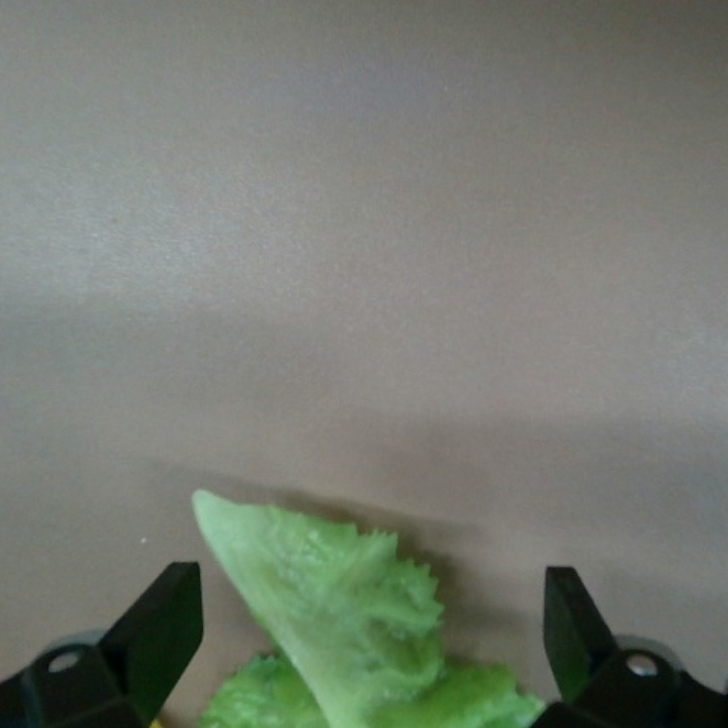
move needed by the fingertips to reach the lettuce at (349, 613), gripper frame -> 7 mm to the left; 5 mm down; 10 mm back
